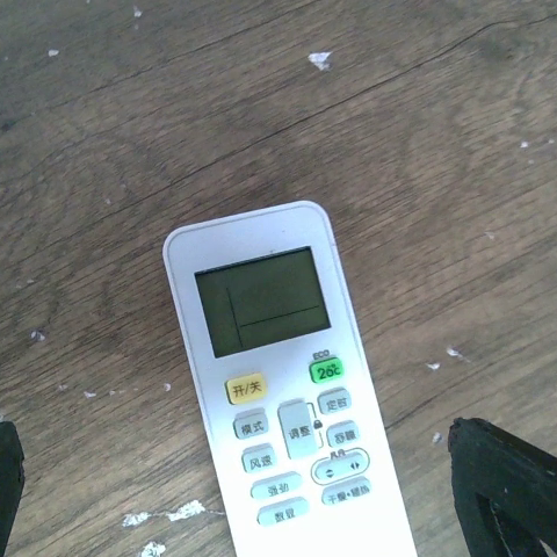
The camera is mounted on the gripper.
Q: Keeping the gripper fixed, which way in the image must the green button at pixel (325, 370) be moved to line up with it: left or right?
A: left
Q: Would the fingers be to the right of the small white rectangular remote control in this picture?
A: Nope.
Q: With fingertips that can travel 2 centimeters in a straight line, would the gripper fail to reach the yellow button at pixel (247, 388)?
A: Yep.
